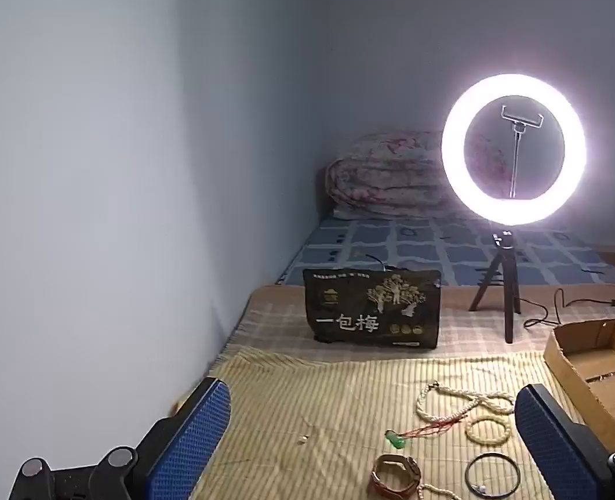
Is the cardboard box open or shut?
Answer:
Open at the top
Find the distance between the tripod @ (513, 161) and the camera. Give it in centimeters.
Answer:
~51.0 centimetres
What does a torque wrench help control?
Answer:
How tightly a bolt is turned
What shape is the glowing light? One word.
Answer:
Ring
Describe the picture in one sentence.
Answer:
A two-fingered gripper reaches over a bed where jewelry lies on a yellow striped cloth, with a black bag, a cardboard box and a lit ring light on a tripod nearby.
